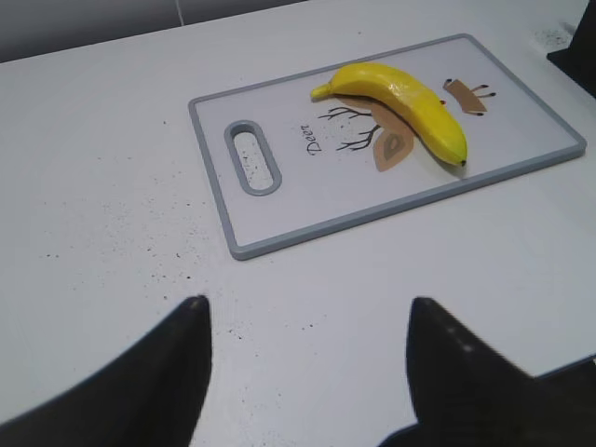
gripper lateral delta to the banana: Right 8cm.
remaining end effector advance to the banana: 40cm.
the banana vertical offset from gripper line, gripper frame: Up 3cm.
